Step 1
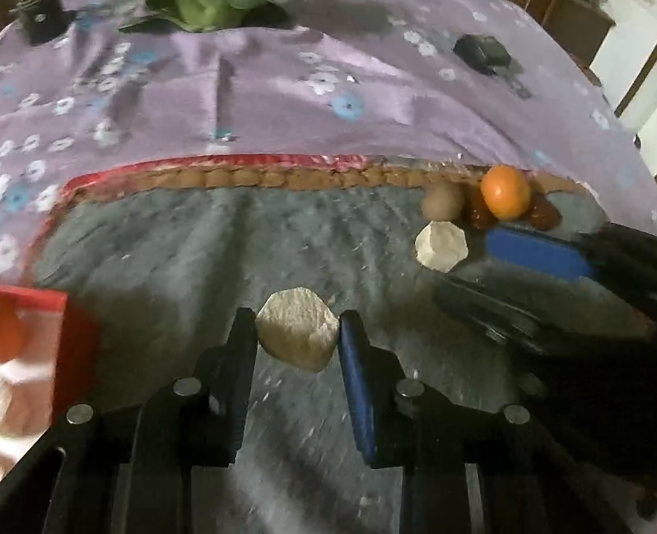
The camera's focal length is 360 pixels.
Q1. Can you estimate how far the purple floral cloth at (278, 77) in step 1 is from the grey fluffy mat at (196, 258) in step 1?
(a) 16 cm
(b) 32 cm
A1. (a)

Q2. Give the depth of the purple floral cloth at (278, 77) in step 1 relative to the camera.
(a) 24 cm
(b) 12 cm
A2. (a)

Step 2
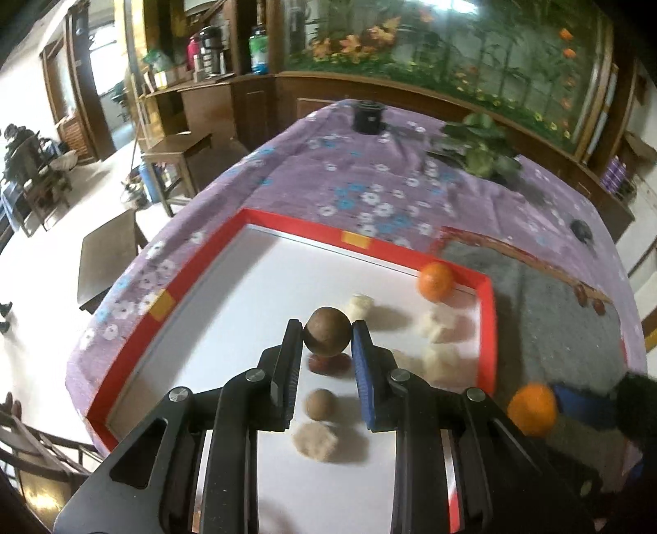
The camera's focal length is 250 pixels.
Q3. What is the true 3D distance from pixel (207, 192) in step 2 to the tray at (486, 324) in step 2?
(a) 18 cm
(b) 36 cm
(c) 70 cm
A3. (b)

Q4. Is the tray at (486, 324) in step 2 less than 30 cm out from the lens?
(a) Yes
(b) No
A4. (a)

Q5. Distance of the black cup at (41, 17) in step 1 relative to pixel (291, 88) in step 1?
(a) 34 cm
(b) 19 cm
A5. (a)

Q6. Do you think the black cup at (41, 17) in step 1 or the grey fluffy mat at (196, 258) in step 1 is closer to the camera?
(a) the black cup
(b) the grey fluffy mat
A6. (b)

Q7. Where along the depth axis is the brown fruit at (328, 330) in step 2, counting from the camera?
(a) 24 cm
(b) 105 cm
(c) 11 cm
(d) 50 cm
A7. (c)

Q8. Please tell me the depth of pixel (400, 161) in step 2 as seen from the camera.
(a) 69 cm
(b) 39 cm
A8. (b)

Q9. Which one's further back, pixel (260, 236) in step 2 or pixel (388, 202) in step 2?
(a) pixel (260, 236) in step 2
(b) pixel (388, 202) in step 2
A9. (b)

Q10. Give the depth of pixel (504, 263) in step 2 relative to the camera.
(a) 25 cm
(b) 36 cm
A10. (a)

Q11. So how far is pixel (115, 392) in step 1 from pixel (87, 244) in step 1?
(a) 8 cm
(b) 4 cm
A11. (a)

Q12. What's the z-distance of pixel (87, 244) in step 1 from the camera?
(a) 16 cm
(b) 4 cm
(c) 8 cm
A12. (a)

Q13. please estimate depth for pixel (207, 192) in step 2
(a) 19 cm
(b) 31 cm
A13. (b)

